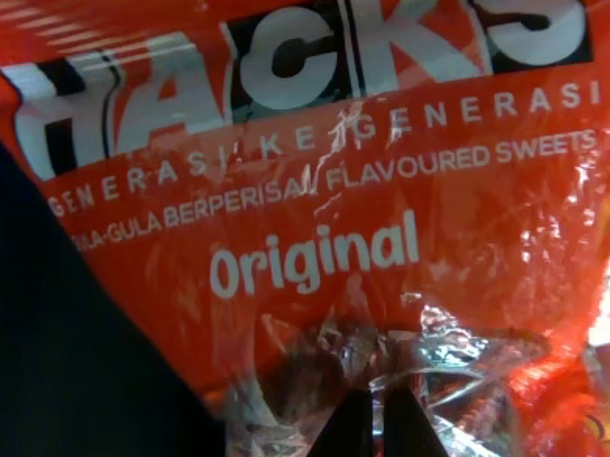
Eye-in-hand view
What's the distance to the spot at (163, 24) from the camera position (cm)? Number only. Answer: 11.4
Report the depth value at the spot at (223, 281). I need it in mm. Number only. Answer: 110
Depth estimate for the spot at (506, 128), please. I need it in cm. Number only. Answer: 10.2
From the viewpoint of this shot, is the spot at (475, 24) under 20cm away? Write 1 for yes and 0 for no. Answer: 1
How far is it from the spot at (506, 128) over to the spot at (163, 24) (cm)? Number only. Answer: 7.6
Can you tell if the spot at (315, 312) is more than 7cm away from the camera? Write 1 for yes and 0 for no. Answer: 1
